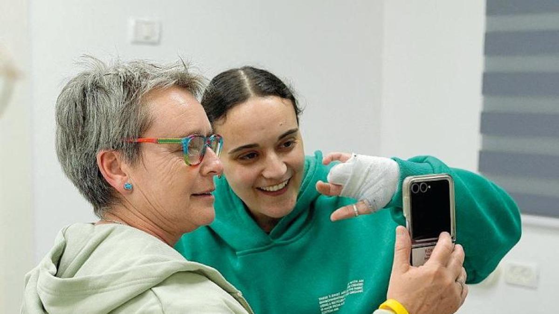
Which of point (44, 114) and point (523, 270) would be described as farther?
point (523, 270)

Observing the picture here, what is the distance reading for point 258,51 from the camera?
129 inches

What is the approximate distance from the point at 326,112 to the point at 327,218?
1818 mm

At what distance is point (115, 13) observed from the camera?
2.79m

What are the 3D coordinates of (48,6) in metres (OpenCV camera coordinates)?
(-0.87, -0.57, 2.60)

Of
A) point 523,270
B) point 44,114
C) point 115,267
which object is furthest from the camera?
point 523,270

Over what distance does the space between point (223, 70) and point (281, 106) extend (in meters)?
1.44

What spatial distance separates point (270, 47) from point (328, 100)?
0.45 m

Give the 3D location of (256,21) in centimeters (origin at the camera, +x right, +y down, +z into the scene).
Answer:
(-11, -64, 326)

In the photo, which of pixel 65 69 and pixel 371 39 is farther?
pixel 371 39

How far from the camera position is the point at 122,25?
2.82 m

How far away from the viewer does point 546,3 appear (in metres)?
3.02

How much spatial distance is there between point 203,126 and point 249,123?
14.8 inches

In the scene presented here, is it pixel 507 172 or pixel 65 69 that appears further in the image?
pixel 507 172

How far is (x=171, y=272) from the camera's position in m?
1.06

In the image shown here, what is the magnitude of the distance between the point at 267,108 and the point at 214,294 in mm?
678

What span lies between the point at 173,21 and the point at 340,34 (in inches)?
39.0

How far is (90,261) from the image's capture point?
1.14 metres

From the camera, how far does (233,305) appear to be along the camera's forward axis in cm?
109

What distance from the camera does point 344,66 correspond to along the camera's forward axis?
3.61 meters

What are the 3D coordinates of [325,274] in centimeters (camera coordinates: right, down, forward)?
(12, 29, 172)

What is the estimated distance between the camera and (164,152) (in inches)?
48.4

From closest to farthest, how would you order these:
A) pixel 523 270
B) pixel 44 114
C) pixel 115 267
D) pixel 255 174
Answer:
1. pixel 115 267
2. pixel 255 174
3. pixel 44 114
4. pixel 523 270
